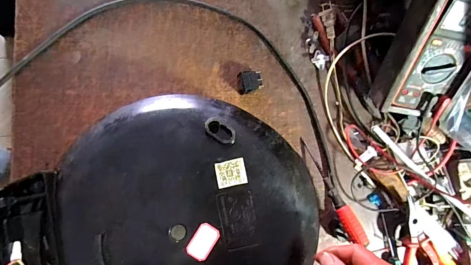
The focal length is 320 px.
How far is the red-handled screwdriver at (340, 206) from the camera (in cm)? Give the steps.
Edge pixels: (301, 137), (362, 245)
True size across the view ≈ 17.6 cm
Size in pixels = sqrt((362 - 301)^2 + (245 - 137)^2) = 124 px
Depth = focal length * true size / size in pixels = 320 * 17.6 / 124 = 45.4 cm
